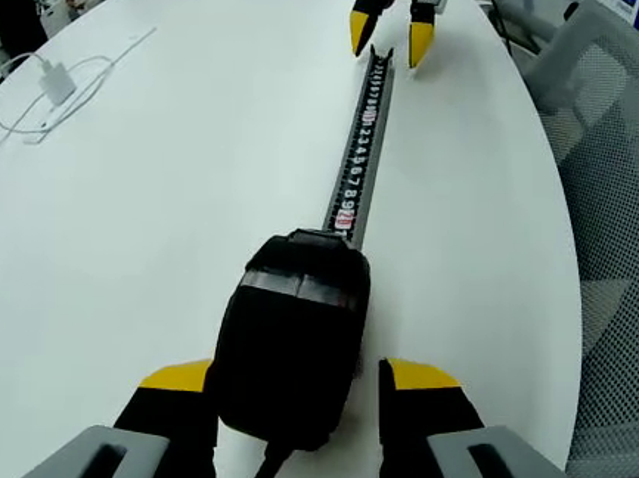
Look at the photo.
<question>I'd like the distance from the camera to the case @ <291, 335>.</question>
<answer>about 8.0 cm</answer>
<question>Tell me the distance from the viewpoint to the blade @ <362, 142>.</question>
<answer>about 22.5 cm</answer>
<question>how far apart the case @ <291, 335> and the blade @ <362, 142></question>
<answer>about 18.0 cm</answer>
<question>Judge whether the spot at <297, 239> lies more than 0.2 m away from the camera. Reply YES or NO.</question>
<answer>NO</answer>
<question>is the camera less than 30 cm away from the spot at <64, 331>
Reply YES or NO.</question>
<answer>YES</answer>
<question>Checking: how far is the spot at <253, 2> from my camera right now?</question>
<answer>about 43.4 cm</answer>
